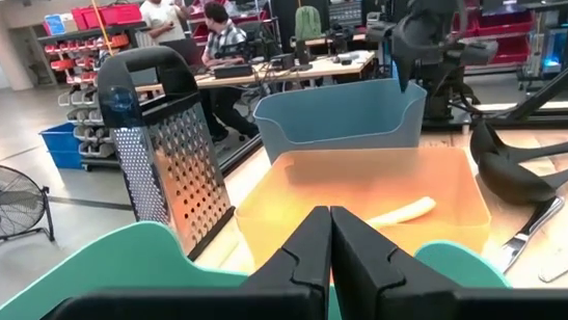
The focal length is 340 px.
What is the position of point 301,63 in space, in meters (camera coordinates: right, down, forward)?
(0.125, -0.668, 2.345)

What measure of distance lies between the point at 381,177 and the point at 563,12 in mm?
3783

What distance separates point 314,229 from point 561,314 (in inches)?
2.20

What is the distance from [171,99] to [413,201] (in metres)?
0.345

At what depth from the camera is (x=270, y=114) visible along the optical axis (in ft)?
2.071

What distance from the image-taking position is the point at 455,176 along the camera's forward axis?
0.430 meters

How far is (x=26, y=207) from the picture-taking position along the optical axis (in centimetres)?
220.0

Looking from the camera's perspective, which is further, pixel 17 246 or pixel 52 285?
pixel 17 246

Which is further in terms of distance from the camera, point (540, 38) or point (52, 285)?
point (540, 38)

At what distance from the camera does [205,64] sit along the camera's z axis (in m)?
2.818

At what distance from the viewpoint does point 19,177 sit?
7.103ft

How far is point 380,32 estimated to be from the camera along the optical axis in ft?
1.633

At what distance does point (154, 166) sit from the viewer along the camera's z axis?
1.211 ft

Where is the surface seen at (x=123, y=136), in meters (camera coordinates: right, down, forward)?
(-0.171, -0.025, 0.366)

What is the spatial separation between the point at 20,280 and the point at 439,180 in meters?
2.291

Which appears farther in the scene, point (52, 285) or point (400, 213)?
point (400, 213)

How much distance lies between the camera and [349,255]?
75 millimetres

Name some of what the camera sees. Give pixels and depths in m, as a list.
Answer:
- dark box grater (167,157): 0.384 m
- table (323,69): 2.103 m
